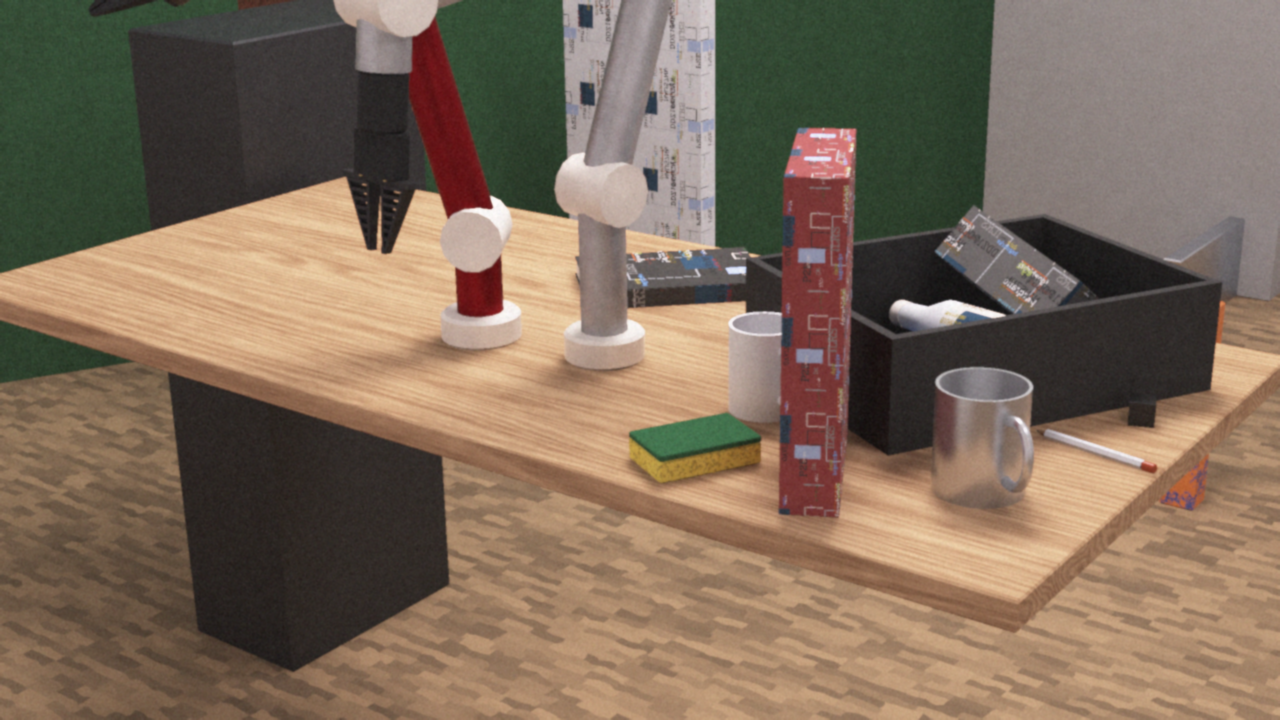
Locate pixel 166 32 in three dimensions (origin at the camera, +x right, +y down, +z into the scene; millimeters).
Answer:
(-741, -513, 2678)

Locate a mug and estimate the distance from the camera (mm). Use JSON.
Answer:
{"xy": [755, 366], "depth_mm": 1729}

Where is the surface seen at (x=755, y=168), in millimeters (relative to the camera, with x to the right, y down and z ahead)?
(344, -571, 5102)

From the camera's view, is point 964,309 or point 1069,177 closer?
point 964,309

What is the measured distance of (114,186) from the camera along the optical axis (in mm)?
4288

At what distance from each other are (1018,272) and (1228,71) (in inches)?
123.78

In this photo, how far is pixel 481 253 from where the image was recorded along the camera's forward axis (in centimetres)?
192.8

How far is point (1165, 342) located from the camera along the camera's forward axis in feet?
5.80

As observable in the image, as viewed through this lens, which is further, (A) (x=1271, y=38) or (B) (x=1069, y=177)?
(B) (x=1069, y=177)

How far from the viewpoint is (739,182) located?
509.3cm

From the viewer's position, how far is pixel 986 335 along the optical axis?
5.471 ft

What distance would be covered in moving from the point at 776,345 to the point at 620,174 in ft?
0.87

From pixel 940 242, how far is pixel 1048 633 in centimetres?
130.5

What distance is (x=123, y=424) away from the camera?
404.2 cm

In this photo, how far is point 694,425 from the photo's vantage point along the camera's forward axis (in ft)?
5.48

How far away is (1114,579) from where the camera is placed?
10.625 ft

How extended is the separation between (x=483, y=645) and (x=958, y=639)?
0.84m

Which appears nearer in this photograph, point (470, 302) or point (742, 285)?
point (470, 302)
